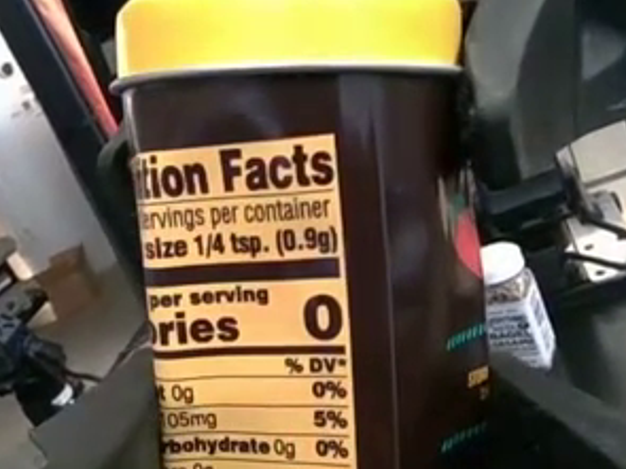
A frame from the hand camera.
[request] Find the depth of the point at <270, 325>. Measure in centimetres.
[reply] Maybe 8.4 cm.
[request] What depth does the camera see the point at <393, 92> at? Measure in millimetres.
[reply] Close to 84 mm.
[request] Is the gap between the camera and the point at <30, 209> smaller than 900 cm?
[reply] yes
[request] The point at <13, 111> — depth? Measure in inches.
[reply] Looks like 161.3 in.
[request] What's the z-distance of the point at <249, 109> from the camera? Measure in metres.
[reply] Somewhere near 0.083 m.
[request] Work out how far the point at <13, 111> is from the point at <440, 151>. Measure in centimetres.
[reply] They're about 447.9 cm apart.
